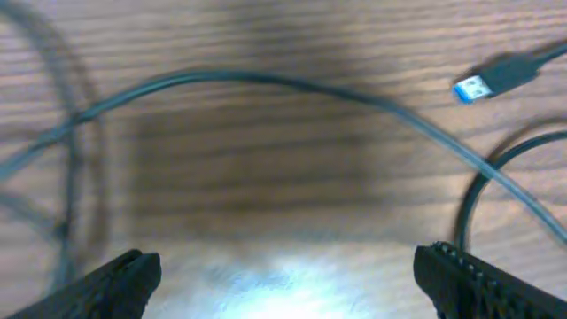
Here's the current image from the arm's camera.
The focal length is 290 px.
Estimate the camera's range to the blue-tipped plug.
Along the camera's viewing axis, the blue-tipped plug is 14.4 cm out.
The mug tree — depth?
I don't see any mug tree in this image.
